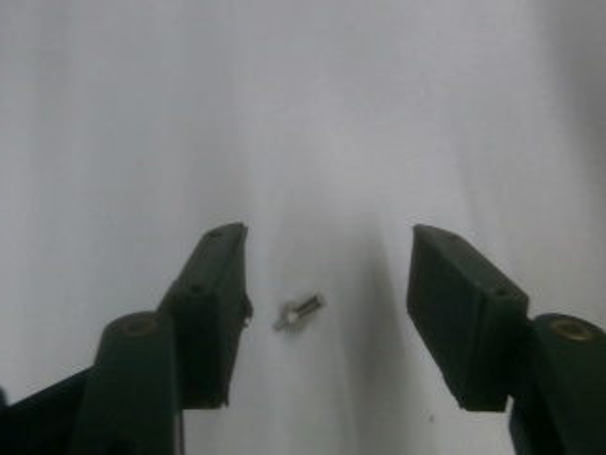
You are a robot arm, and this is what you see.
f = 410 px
Q1. Let me know whether the small silver screw at (x=298, y=311) is farther from the camera than 10 inches.
A1. No

Q2. Estimate how far from the lens the spot at pixel (x=311, y=260) is. Use inches. Roughly is fine. Don't use digits.
A2. Five inches

Q3. The spot at pixel (x=483, y=203) — depth? Use inches. Roughly is fine. Don't use digits.
A3. Five inches

Q4. From where this photo was taken, how far away is the spot at pixel (x=226, y=36)? Use inches. Roughly is fine. Don't use digits.
A4. Six inches

